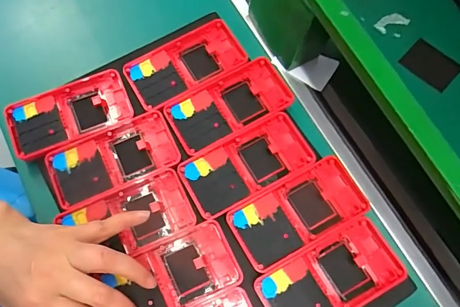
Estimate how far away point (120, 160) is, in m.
0.337
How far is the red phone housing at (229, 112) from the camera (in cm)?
35.6
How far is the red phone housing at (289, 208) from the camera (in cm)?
32.5
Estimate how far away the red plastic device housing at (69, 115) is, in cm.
36.1
